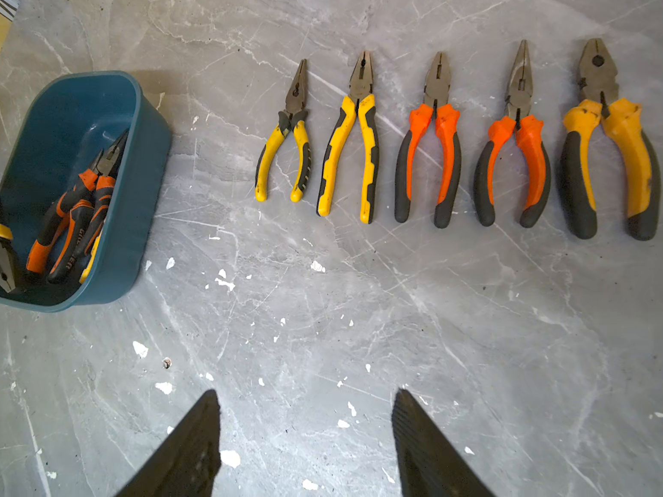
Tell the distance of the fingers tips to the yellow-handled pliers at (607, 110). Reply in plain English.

It measures 12.9 inches.

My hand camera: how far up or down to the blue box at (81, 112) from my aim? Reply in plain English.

2.4 inches up relative to the gripper axis.

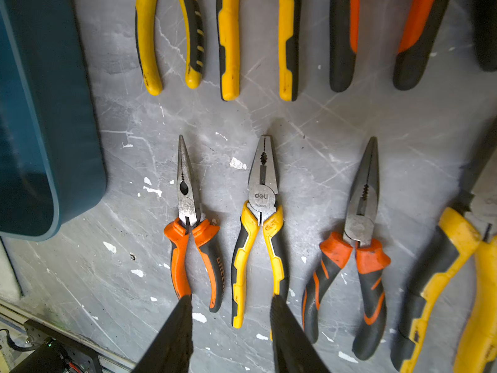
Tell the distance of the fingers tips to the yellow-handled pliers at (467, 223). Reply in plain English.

It measures 5.7 inches.

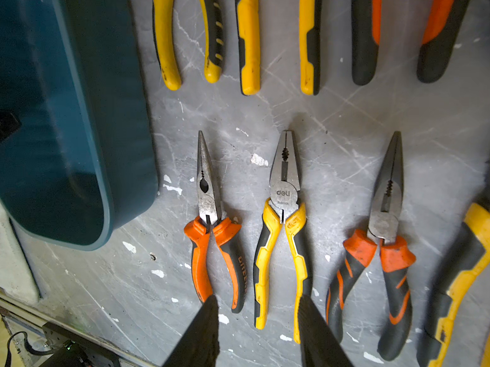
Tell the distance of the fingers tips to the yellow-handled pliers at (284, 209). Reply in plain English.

It measures 3.1 inches.

